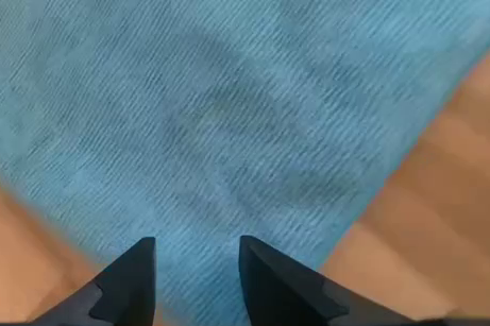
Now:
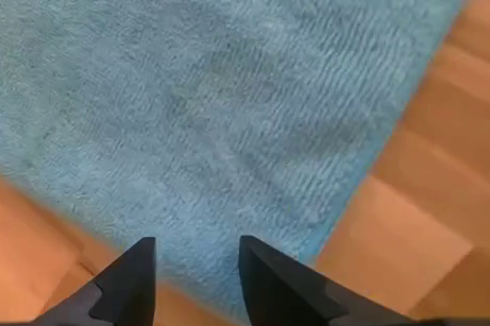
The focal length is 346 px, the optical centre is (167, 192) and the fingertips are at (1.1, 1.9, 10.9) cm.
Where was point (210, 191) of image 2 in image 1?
[202, 223]
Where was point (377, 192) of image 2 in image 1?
[361, 244]
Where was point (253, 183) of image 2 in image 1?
[243, 218]
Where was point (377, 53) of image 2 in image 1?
[379, 114]
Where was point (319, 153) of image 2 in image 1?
[310, 201]
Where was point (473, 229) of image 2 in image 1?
[455, 290]
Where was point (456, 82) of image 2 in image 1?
[449, 149]
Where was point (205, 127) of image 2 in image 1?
[202, 159]
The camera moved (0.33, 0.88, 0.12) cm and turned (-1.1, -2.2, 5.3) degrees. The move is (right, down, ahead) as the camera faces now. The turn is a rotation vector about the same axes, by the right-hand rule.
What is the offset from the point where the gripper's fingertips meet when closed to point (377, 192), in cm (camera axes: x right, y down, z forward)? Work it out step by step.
In image 1: (361, 244)
Lens distortion: small
Without the rotation = (361, 244) rotated by (1.1, 2.2, -5.3) degrees = (382, 219)
Disparity in y = 219 − 192 = 27 px
Pixels from centre = 219 − 192 = 27 px
Depth = (focal length × move down − pixels from centre × move ahead) / disparity = (346 × 0.88 − 27 × 0.12) / 27 = (304.48 − 3.24) / 27 = 301.24 / 27 = 11.2 cm
Right of the camera = (x − centre x) × depth / focal length = (377 − 167) × 11.2 / 346 = 6.8 cm
Down from the camera = (y − centre y) × depth / focal length = (192 − 192) × 11.2 / 346 = 0.0 cm
From the fingertips = (right, down, depth) − fingertips = (6.8, 0.0, 11.2) − (1.1, 1.9, 10.9) = (5.7, -1.9, 0.3) cm
Between the fingers? no
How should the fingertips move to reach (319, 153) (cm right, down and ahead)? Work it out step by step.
In image 1: (310, 201)
Lens distortion: small
Without the rotation = (310, 201) rotated by (1.1, 2.2, -5.3) degrees = (326, 180)
Disparity in y = 180 − 153 = 27 px
Pixels from centre = 180 − 192 = -12 px
Depth = (focal length × move down − pixels from centre × move ahead) / disparity = (346 × 0.88 − (-12) × 0.12) / 27 = (304.48 − (-1.44)) / 27 = 305.92 / 27 = 11.3 cm
Right of the camera = (x − centre x) × depth / focal length = (319 − 167) × 11.3 / 346 = 5.0 cm
Down from the camera = (y − centre y) × depth / focal length = (153 − 192) × 11.3 / 346 = -1.3 cm
From the fingertips = (right, down, depth) − fingertips = (5.0, -1.3, 11.3) − (1.1, 1.9, 10.9) = (3.9, -3.2, 0.4) cm
Between the fingers? no
